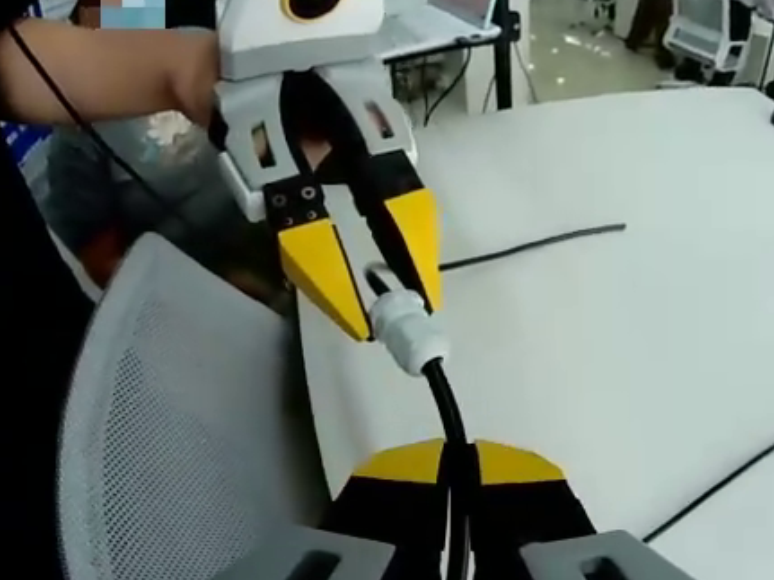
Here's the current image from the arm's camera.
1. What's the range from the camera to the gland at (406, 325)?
12.8 cm
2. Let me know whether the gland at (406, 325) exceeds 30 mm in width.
No
